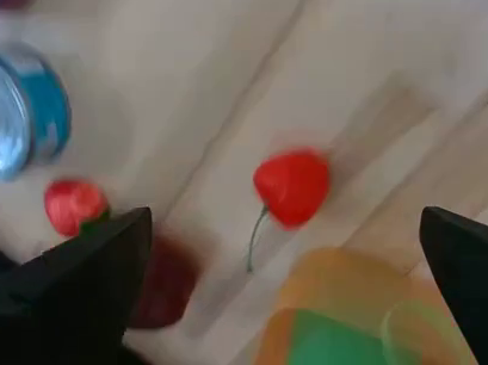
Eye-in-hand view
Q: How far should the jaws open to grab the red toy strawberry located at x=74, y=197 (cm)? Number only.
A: 3.8
